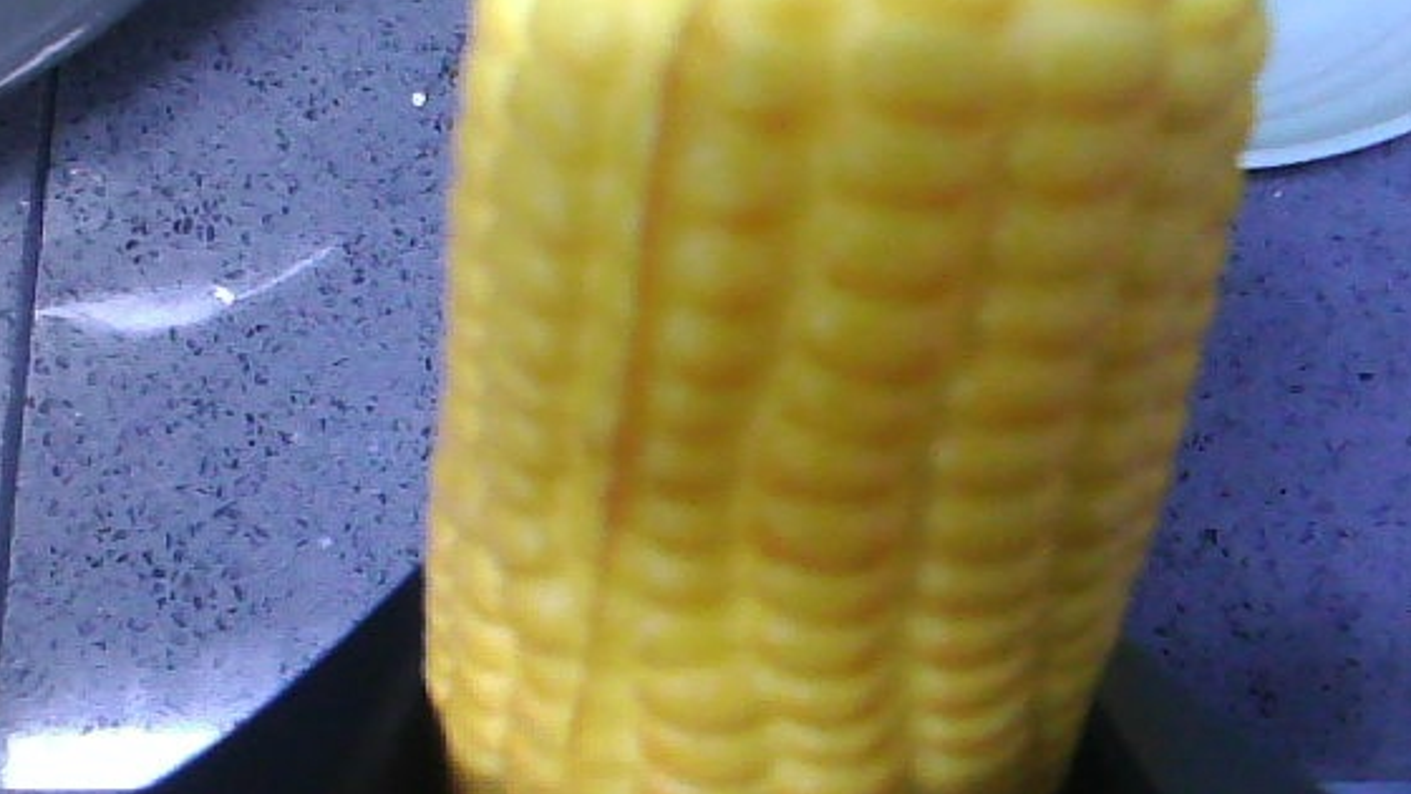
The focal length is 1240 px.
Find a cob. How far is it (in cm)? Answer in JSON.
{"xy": [868, 54], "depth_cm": 6.3}
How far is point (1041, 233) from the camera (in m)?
0.067
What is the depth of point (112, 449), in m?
0.240
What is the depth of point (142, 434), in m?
0.240
